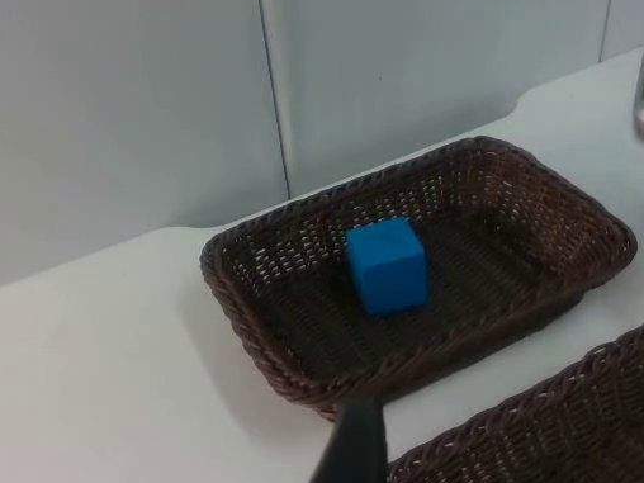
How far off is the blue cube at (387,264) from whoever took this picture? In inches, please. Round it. Its depth is about 22 in.
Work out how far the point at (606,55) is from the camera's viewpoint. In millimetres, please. I'd say 889 mm.
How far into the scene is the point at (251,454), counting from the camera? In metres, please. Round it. I'd estimate 0.54 m.
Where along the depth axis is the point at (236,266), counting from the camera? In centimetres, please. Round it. 61 cm from the camera.
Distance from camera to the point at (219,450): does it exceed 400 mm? yes
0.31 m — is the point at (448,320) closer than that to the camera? no
